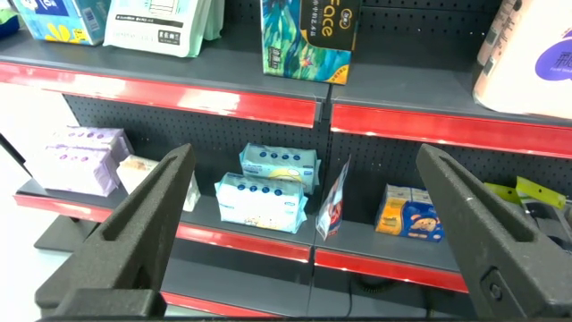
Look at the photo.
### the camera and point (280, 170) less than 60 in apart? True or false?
true

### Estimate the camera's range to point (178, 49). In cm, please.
50.9 cm

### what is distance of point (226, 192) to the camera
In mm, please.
707 mm

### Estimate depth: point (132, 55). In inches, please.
20.8 in

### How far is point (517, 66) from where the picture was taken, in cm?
36.5 cm

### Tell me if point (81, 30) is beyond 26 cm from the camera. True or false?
true

